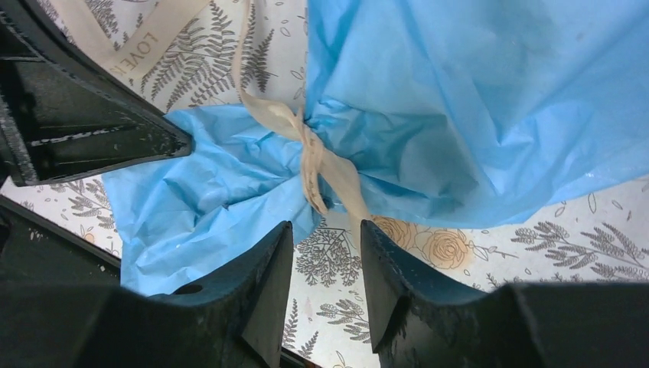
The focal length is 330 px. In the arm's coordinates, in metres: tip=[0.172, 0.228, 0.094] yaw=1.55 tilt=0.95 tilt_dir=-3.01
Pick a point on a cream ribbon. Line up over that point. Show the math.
Cream ribbon: pixel (271, 113)
Spot straight below the gripper: (354, 220)
Error right in the picture: about -0.041 m
Error up in the picture: about 0.066 m
Picture right, in the arm's axes = (cos(yaw), sin(yaw)) = (cos(1.55), sin(1.55)) = (0.021, 1.000)
Picture up, in the arm's axes = (-sin(yaw), cos(yaw)) = (-1.000, 0.021)
Move = error right * picture right + error up * picture up = -0.041 * (0.021, 1.000) + 0.066 * (-1.000, 0.021) = (-0.067, -0.040) m
Target = tip + move = (0.172, 0.228) + (-0.067, -0.040) = (0.105, 0.188) m
Distance to move = sqrt((-0.067)^2 + (-0.040)^2) = 0.078 m
Lined up before moving (within 0.02 m)? 0.078 >= 0.02, so no
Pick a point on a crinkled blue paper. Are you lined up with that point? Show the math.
Crinkled blue paper: pixel (478, 96)
Spot straight below the gripper: (354, 220)
Error right in the picture: about 0.070 m
Error up in the picture: about 0.060 m
Picture right, in the arm's axes = (cos(yaw), sin(yaw)) = (cos(1.55), sin(1.55)) = (0.021, 1.000)
Picture up, in the arm's axes = (-sin(yaw), cos(yaw)) = (-1.000, 0.021)
Move = error right * picture right + error up * picture up = 0.070 * (0.021, 1.000) + 0.060 * (-1.000, 0.021) = (-0.059, 0.071) m
Target = tip + move = (0.172, 0.228) + (-0.059, 0.071) = (0.113, 0.299) m
Distance to move = sqrt((-0.059)^2 + 0.071^2) = 0.092 m
Lined up (within 0.02 m)? 0.092 >= 0.02, so no
